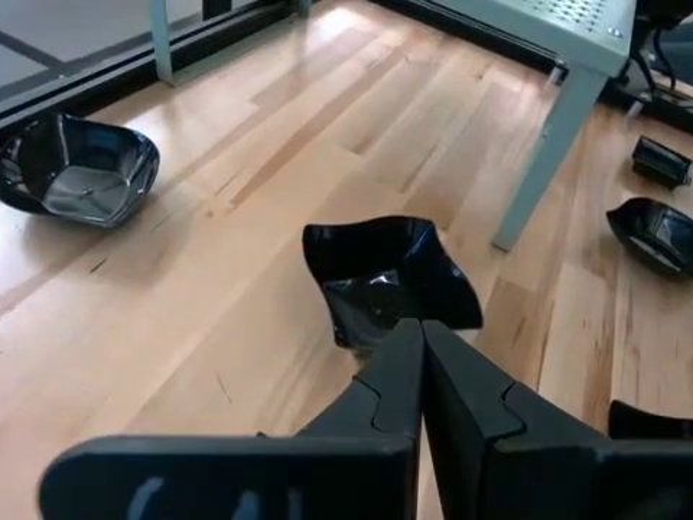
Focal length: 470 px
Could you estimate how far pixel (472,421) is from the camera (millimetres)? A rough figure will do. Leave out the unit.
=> 65
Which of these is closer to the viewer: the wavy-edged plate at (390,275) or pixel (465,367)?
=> pixel (465,367)
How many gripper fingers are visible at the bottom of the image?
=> Two gripper fingers are visible.
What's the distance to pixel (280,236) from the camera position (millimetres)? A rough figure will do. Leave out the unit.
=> 316
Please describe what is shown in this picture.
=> A dark gripper is positioned over a light wooden surface on which several glossy black dishes are scattered near a pale metal structure.
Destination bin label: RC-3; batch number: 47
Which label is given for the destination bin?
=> RC-3
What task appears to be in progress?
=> Picking up a black dish.
